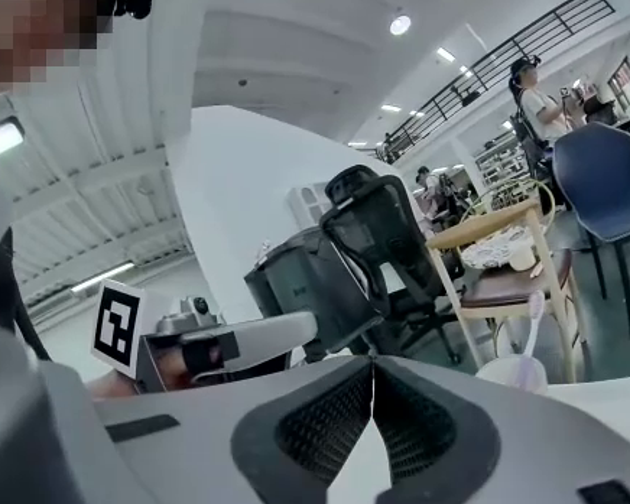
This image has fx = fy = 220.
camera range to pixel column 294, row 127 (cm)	351
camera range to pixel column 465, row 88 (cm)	376
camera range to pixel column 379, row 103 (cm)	530
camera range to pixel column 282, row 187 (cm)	306
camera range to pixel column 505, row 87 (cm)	285
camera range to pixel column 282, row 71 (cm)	458
